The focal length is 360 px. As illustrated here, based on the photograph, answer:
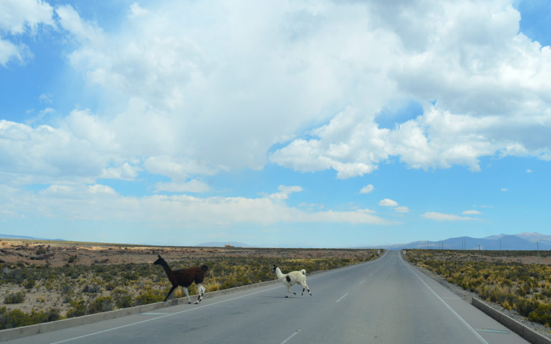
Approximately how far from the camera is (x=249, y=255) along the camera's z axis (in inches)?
3081

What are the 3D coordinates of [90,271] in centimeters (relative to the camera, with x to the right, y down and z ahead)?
(-1595, 856, 3127)

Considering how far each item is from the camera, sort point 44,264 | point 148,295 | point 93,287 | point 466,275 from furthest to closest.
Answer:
point 44,264 > point 466,275 > point 93,287 > point 148,295

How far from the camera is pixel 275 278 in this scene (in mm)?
25906

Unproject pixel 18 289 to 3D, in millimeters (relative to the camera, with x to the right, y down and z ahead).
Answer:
(-14450, 6627, 20438)

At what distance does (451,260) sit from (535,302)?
57.5 meters

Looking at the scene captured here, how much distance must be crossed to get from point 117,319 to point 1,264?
3517 cm

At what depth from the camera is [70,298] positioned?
56.0ft

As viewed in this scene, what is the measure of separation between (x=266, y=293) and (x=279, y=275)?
103 inches

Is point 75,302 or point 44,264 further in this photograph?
point 44,264

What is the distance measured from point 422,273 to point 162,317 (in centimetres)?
3126

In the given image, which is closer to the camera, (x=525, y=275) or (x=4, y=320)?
(x=4, y=320)

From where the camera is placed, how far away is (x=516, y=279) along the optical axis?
1044 inches

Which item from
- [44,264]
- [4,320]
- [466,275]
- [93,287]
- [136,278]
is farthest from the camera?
[44,264]

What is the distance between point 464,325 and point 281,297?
7.53m

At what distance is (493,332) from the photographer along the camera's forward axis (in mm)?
9477

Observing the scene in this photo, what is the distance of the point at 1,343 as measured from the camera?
25.0 ft

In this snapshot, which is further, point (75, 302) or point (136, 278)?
point (136, 278)

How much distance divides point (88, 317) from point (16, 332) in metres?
1.97

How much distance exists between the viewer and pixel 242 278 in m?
23.6

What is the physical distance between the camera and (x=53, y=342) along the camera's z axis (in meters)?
7.73

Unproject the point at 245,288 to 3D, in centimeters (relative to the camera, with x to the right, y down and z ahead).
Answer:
(-164, 626, 1956)

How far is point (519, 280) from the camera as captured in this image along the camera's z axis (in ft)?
85.4
